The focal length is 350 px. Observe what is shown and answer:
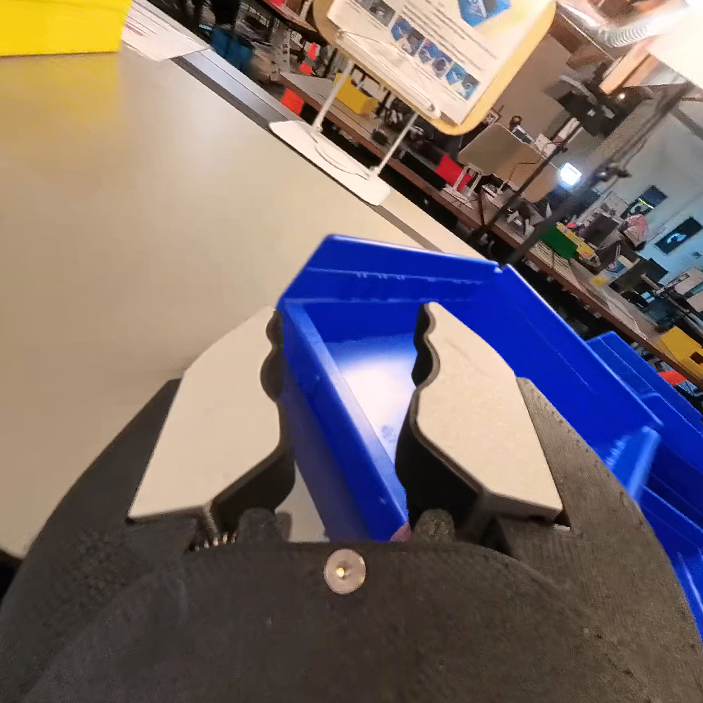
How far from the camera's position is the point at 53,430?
0.17 meters

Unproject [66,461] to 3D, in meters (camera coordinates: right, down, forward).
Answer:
(-0.131, 0.050, 0.163)

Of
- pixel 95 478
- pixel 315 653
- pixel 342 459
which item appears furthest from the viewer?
pixel 342 459

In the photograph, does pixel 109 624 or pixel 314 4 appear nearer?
pixel 109 624

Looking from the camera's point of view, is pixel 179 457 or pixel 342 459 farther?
pixel 342 459

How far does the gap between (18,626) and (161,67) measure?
2.207ft

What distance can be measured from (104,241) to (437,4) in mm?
618

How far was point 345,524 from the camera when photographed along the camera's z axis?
0.21 m

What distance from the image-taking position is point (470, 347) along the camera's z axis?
103mm

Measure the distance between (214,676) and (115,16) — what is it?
634mm

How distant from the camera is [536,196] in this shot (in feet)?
6.78

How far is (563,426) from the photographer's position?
3.09 inches

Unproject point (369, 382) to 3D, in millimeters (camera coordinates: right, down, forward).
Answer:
(16, 26, 300)

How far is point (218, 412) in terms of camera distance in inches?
3.23

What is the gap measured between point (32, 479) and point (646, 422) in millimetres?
437

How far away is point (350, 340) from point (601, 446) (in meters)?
0.26

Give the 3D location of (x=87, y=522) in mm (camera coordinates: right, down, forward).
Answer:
(-45, 29, 62)

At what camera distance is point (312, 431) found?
0.24 meters

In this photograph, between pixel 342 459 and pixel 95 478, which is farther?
pixel 342 459

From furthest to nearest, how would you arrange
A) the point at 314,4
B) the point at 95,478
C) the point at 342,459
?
the point at 314,4
the point at 342,459
the point at 95,478

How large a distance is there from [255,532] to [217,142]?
50.3 cm

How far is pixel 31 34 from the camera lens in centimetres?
32.1

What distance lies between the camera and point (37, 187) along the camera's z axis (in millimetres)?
246
